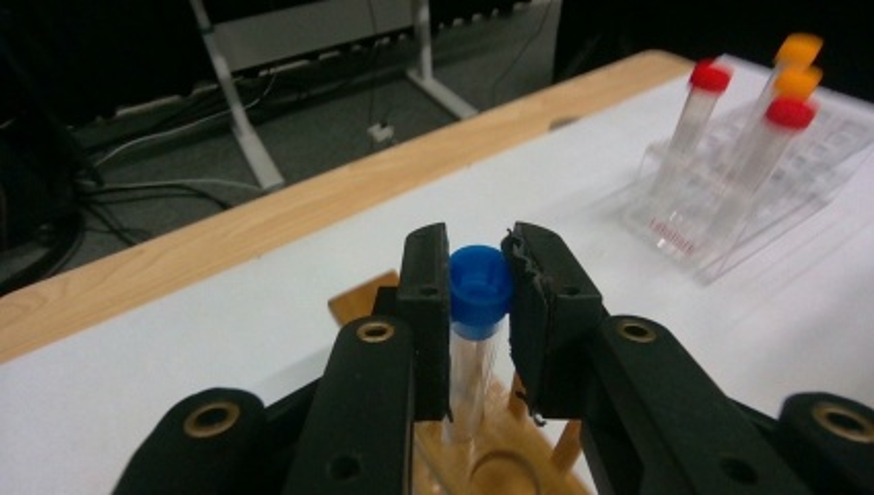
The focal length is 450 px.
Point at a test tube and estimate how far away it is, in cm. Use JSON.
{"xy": [790, 114], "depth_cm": 22.9}
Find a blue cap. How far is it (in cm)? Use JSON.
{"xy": [481, 281], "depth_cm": 9.3}
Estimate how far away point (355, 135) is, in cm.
161.9
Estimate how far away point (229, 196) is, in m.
1.402
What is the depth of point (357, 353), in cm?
6.7
